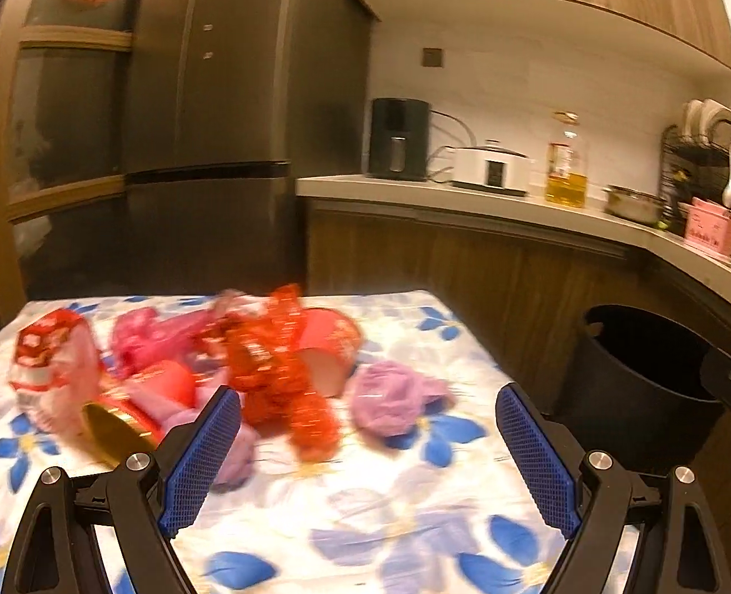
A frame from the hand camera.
distance from the crumpled purple wad at (x=392, y=398) to the blue-flowered cloth at (x=370, y=537) is roughly 4 inches
distance from the red paper cup at (x=328, y=350) to the gold lid at (x=111, y=431) is roughly 7 inches
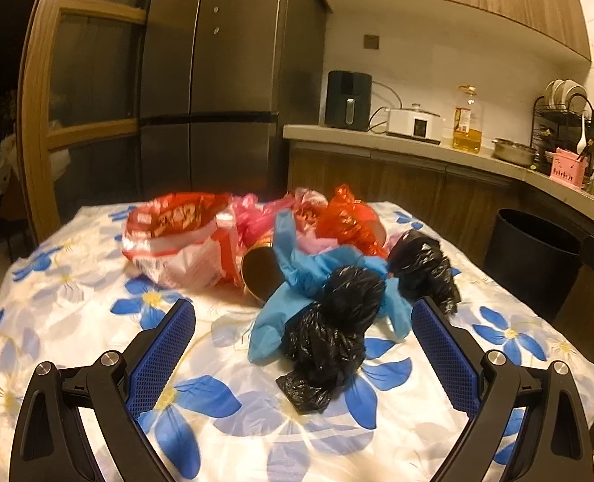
distance from the blue-flowered tablecloth at (x=86, y=318) to the crumpled black plastic bag at (x=332, y=331) is roughly 9 inches
distance from the point at (x=485, y=287) to the point at (x=116, y=281) is roughly 19 inches
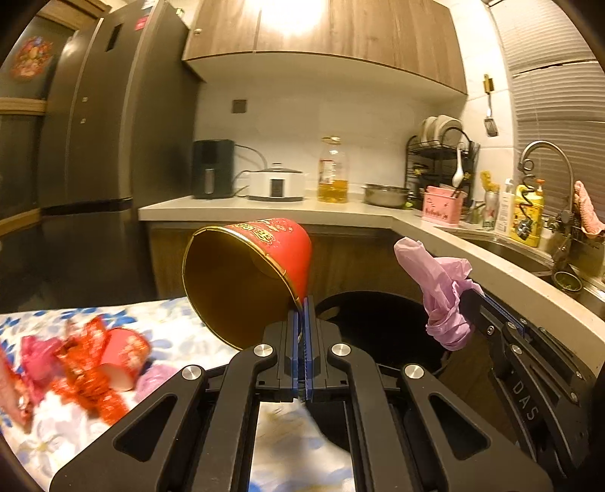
distance from the small red paper cup at (x=127, y=358) to the large red paper cup at (x=246, y=276) is roughly 9 inches
distance from the point at (x=311, y=199) to the black trash bin at (x=378, y=326) is roughly 36 inches
